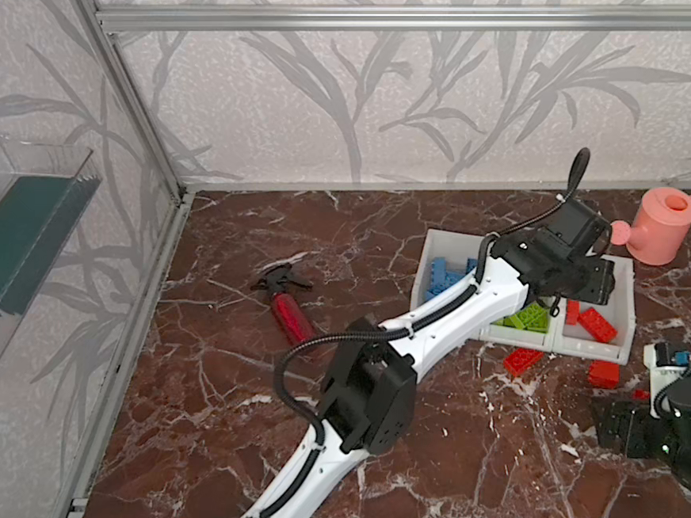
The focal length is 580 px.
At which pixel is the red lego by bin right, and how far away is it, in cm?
(518, 359), 95.7 cm
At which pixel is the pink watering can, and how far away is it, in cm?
(663, 219), 102.4 cm
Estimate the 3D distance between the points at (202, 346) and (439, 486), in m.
0.46
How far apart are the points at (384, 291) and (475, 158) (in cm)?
35.7
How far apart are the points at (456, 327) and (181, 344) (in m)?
0.59
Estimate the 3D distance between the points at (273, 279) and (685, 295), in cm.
74.8
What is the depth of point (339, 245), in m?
1.14
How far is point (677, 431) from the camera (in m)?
0.63
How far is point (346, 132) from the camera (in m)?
1.17
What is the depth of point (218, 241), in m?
1.15
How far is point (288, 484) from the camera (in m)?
0.64
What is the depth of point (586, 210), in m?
0.73
